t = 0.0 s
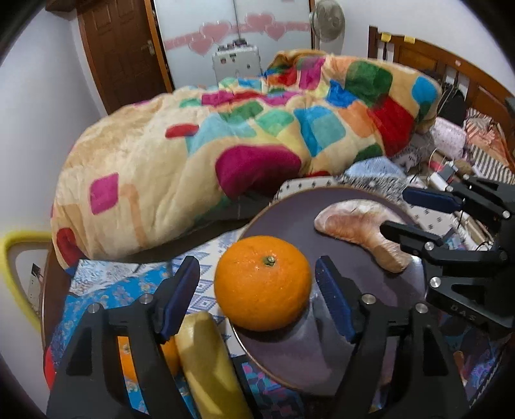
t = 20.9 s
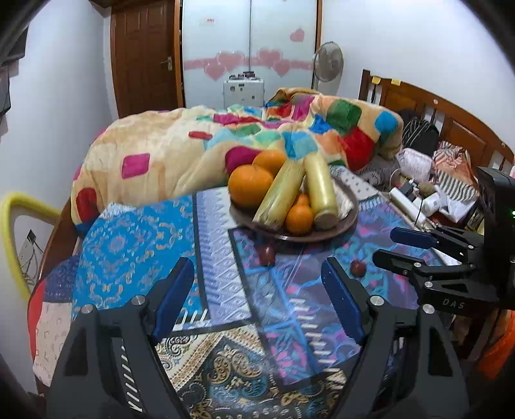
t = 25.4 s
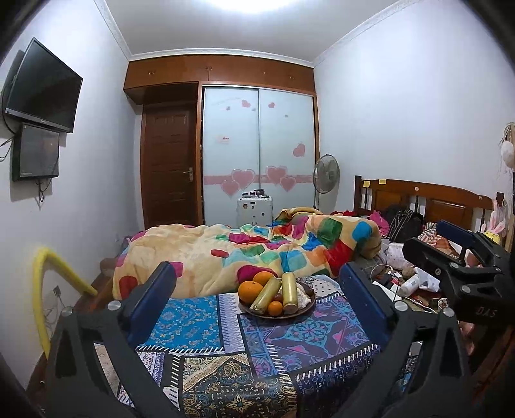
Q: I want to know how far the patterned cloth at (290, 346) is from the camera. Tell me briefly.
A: Somewhere near 12.2 in.
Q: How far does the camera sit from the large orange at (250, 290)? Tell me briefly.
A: Somewhere near 17.9 in.
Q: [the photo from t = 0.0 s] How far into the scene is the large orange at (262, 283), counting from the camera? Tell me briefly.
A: That's 4.2 in.
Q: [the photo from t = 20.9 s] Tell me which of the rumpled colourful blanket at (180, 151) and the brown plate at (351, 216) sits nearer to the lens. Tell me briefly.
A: The brown plate is nearer the lens.
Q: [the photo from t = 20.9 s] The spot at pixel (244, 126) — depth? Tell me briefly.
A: Around 29.1 in.
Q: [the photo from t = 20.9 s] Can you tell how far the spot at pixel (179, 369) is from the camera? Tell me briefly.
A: It's 4.8 in away.
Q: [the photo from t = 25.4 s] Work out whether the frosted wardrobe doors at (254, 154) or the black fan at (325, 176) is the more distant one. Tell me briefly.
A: The frosted wardrobe doors is more distant.
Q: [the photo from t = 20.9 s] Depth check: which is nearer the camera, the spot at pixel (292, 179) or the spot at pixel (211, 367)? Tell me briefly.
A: Looks like the spot at pixel (211, 367).
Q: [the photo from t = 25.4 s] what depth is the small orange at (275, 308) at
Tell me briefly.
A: It's roughly 15.8 in from the lens.
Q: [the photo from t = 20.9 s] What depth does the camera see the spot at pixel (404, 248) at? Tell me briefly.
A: About 9.0 in.
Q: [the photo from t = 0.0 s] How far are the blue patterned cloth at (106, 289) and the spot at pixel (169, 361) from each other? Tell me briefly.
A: Roughly 5.5 in in a straight line.
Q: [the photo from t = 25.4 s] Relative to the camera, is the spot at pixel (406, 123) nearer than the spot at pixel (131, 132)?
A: yes
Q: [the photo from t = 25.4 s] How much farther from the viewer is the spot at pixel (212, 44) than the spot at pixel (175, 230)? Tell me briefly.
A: Close to 28.2 in.
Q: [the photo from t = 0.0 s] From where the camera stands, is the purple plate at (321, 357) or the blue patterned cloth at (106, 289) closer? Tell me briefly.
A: Looks like the purple plate.
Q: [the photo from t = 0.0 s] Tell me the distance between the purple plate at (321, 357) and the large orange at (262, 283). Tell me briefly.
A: Roughly 3.2 in.
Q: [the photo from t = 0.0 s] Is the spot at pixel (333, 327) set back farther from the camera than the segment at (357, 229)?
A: no
